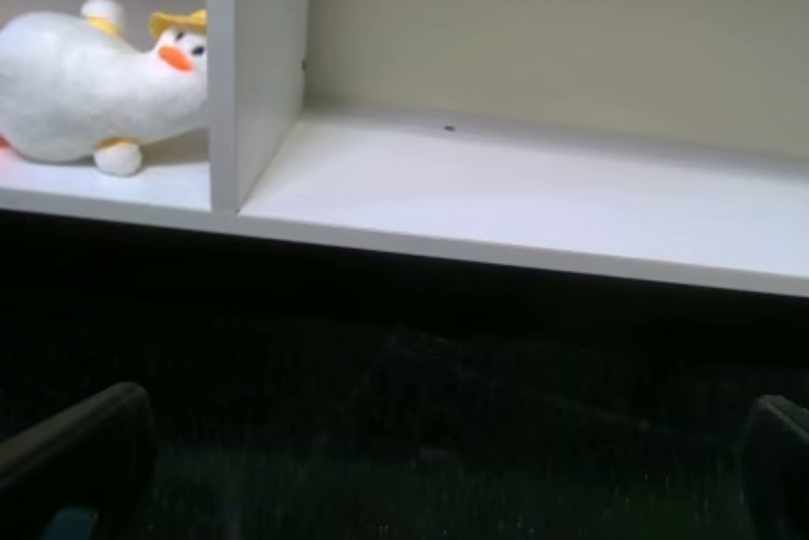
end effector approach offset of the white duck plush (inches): 8.2
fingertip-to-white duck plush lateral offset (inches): 7.1 left
